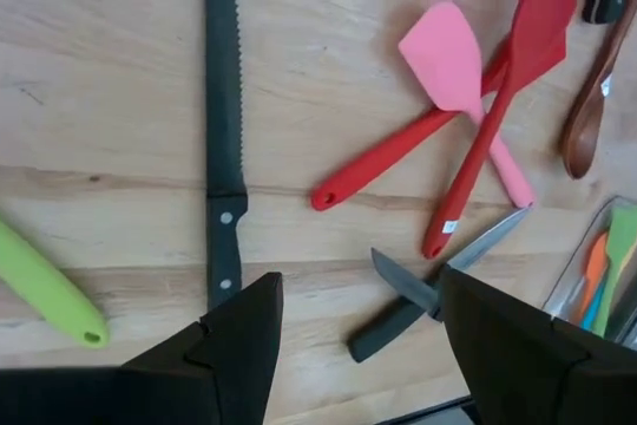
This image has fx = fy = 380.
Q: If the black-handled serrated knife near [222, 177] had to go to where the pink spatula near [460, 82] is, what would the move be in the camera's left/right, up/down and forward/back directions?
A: right: 5.0 inches, up: 2.3 inches, forward: 1.2 inches
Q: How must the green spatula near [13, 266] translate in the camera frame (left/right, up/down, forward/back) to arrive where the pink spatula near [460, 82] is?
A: right: 8.3 inches, up: 3.8 inches, forward: 2.2 inches
